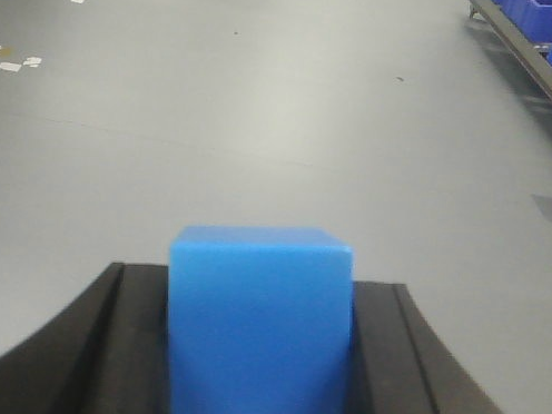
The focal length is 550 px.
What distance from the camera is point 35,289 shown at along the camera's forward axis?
120.0cm

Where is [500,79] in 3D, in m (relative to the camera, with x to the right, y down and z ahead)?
(0.986, -0.564, 2.501)

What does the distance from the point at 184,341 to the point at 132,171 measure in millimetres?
1493

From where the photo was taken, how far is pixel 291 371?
0.119 m

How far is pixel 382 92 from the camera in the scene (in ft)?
7.210

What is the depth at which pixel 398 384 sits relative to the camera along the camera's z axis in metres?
0.100

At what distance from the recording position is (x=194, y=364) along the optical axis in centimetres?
11.2

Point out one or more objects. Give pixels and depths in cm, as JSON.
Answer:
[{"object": "blue block", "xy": [259, 331], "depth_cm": 11.5}]

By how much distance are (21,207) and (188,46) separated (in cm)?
106.8

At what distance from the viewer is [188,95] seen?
1.900 metres

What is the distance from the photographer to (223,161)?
5.461 ft

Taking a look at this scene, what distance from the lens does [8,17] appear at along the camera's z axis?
2044 millimetres

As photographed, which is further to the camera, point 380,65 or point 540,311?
point 380,65

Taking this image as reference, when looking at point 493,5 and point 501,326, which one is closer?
point 501,326

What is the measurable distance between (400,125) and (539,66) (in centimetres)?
68.5

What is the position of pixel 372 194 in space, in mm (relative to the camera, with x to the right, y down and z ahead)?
(291, -39, 1698)

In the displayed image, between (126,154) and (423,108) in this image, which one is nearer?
(126,154)

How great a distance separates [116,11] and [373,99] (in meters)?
1.120
